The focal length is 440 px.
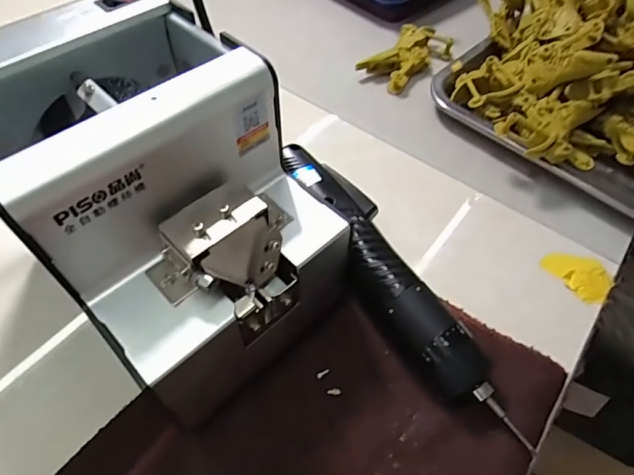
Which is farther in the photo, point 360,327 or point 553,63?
point 553,63

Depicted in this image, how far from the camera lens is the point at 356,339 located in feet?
0.887

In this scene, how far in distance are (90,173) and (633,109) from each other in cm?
42.0

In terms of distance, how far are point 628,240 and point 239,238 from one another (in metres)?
0.300

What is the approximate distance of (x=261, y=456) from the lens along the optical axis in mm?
233

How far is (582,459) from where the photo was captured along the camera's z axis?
894 millimetres

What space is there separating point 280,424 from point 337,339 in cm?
5.9

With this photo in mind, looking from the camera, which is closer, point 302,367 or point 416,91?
point 302,367

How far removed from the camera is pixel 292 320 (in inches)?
10.60

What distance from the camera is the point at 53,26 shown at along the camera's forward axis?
0.222 m

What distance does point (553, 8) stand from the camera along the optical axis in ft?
1.289

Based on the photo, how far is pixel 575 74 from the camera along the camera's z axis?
0.357 metres

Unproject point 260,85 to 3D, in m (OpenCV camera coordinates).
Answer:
(-0.027, -0.071, 0.204)

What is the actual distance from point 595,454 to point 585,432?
0.045 metres

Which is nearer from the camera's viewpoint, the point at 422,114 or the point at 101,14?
the point at 101,14

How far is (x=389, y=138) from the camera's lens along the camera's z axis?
1.294 feet

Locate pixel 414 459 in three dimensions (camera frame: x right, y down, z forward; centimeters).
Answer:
(5.2, 11.9, 23.5)

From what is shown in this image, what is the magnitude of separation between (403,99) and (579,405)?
763mm

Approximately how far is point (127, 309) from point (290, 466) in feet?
0.388

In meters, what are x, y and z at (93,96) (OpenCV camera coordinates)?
(-0.108, -0.068, 0.213)

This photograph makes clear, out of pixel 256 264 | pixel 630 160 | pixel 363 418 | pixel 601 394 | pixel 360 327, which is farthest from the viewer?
pixel 601 394

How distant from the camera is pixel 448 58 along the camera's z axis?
0.458 m

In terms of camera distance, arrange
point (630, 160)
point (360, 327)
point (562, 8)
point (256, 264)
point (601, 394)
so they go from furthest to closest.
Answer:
point (601, 394), point (562, 8), point (630, 160), point (360, 327), point (256, 264)
